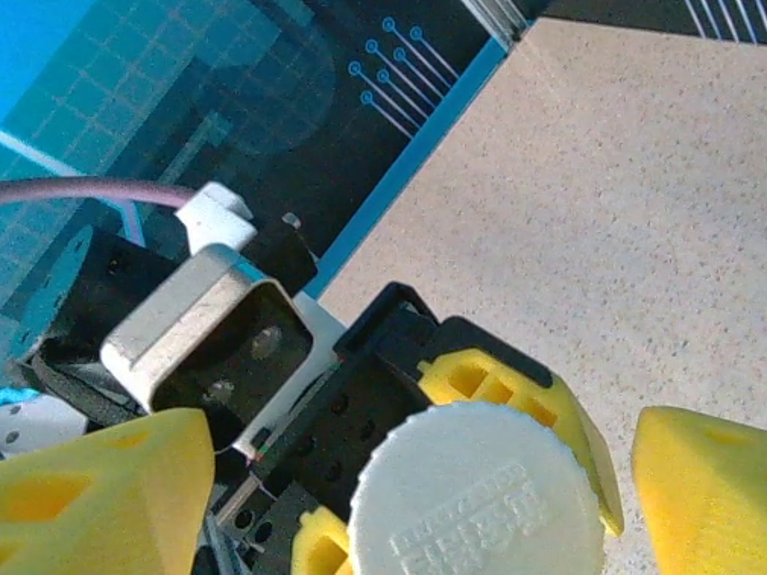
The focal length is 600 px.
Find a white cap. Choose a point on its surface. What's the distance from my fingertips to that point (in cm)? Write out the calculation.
Where the fingertips would meet: pixel (421, 437), depth ≈ 9.3 cm
White cap: pixel (468, 490), depth ≈ 9.7 cm
Forward = object depth − fingertip depth = 9.7 − 9.3 = 0.4 cm
Right of the fingertips ≈ 0.8 cm
Down from the fingertips ≈ 1.0 cm
Straight-line distance = √(forward² + right² + down²) = √(0.4² + 0.8² + 1.0²) = 1.3 cm
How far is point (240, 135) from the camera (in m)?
0.741
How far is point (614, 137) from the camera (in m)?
0.595
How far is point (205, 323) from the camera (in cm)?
14.1
